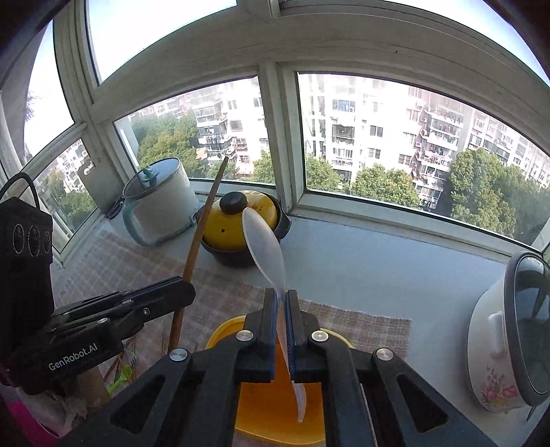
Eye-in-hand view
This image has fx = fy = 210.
Q1. Which is the more distant of the surface at (121, 193) and the surface at (201, 269)?
A1. The surface at (121, 193)

Q2. What's the distance from my viewpoint to the surface at (251, 87) in cm?
A2. Approx. 34.3 centimetres

Q3. Is distance camera to the surface at (441, 137) smaller than 20 centimetres? Write 1 for yes and 0 for no.
A3. 0

